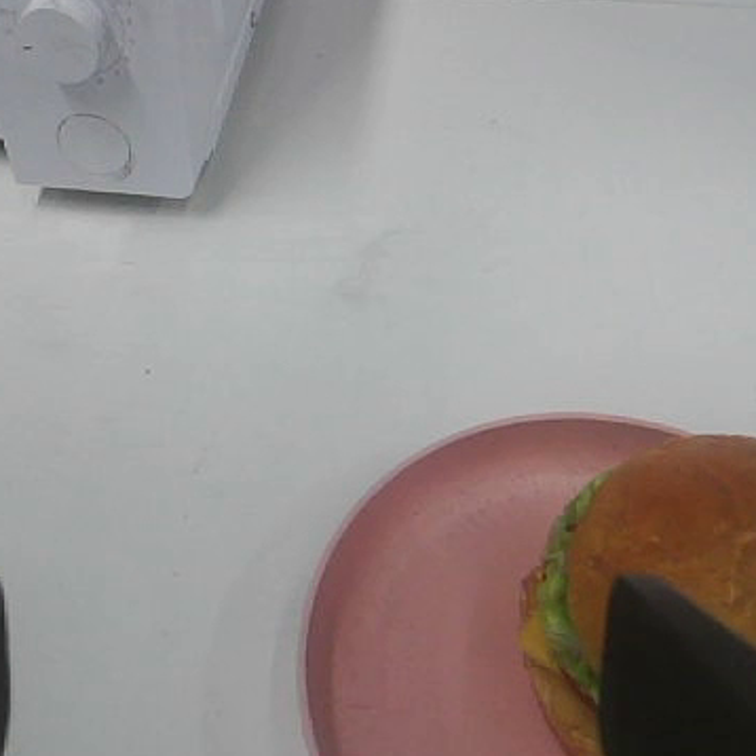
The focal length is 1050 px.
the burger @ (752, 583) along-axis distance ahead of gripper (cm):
14
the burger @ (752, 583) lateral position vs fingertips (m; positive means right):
0.12
